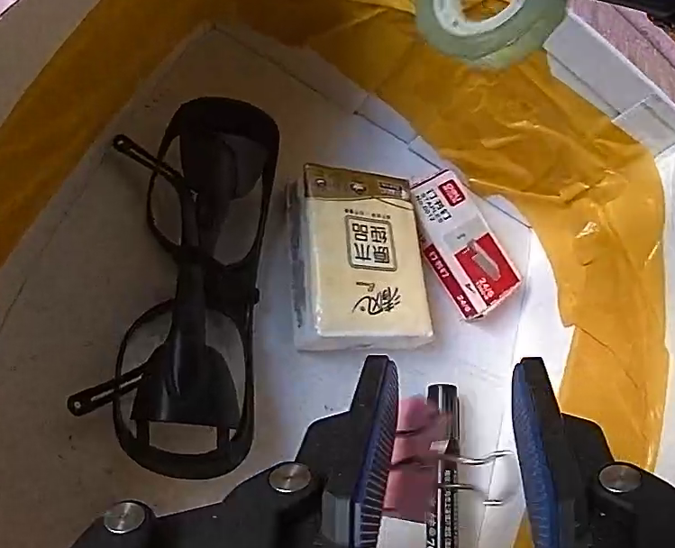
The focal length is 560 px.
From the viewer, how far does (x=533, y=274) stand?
0.28 meters

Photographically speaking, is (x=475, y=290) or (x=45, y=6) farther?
(x=475, y=290)

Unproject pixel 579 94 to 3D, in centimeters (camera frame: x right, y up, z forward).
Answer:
(10.6, 8.0, 22.0)

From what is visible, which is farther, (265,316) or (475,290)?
(475,290)

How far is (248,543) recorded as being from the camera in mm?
71

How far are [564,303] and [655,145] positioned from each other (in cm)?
9.0

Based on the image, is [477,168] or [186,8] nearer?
[186,8]

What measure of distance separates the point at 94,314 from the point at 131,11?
107mm

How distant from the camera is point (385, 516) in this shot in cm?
21.2

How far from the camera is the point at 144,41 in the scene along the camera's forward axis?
18.6cm

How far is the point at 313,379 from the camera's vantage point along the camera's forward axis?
0.734 ft

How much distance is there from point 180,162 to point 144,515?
16.5 centimetres

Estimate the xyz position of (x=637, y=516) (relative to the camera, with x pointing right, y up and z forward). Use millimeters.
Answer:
(38, -34, 61)

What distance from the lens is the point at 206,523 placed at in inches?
3.23

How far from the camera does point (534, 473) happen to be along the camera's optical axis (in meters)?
0.08

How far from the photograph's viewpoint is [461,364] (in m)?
0.26

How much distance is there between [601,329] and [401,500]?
0.11 m

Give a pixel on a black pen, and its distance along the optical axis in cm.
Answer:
[442, 497], 21.4 cm
